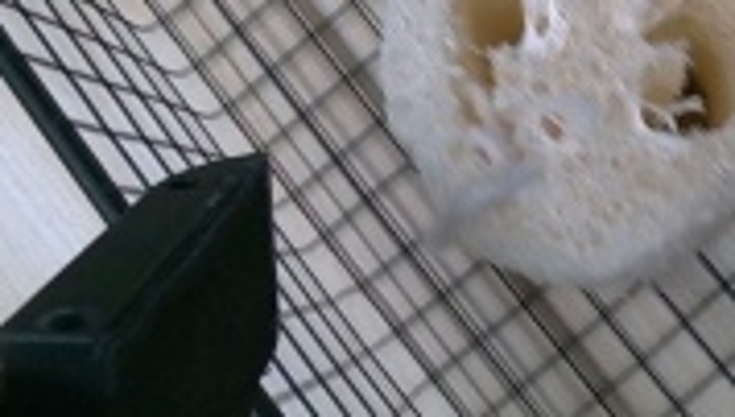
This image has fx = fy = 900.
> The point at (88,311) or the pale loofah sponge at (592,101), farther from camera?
the pale loofah sponge at (592,101)
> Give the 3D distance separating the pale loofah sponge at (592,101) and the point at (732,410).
104 mm
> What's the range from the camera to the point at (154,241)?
83 mm
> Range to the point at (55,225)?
225 mm
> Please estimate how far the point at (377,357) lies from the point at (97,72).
93 mm
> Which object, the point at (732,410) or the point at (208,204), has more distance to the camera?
the point at (732,410)
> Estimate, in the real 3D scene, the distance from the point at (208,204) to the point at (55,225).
147 mm
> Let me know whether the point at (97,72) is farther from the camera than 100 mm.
yes
